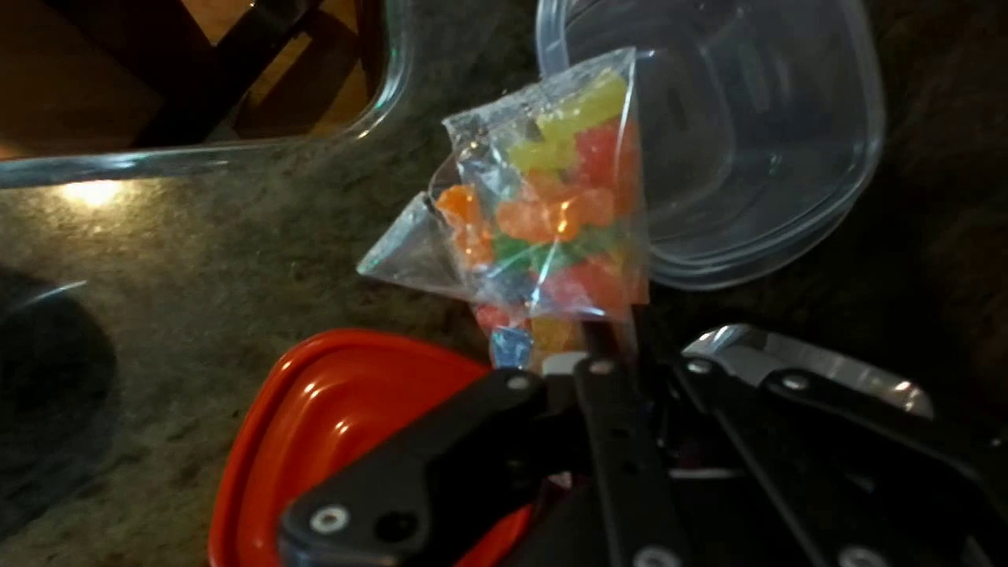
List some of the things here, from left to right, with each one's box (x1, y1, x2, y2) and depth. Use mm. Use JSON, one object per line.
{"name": "red plastic container", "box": [209, 330, 529, 567], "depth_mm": 296}
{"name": "clear plastic container", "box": [536, 0, 884, 289], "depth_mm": 328}
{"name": "silver metal object", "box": [683, 324, 934, 419], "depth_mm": 286}

